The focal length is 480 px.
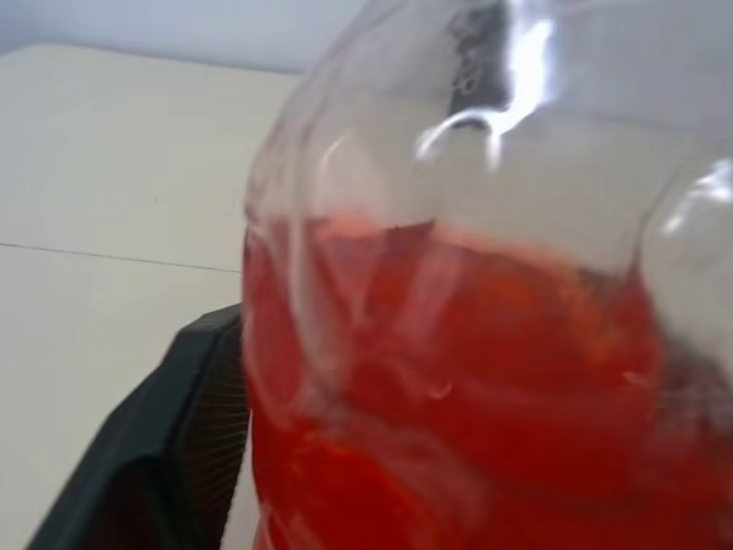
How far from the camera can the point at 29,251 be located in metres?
0.215

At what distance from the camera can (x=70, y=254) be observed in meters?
0.217

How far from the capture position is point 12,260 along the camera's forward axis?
209 mm

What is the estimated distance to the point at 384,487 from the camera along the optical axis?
0.251ft

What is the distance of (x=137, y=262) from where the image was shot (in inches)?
8.46

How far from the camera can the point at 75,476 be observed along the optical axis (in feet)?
0.199

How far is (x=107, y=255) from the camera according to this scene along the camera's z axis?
0.218 meters
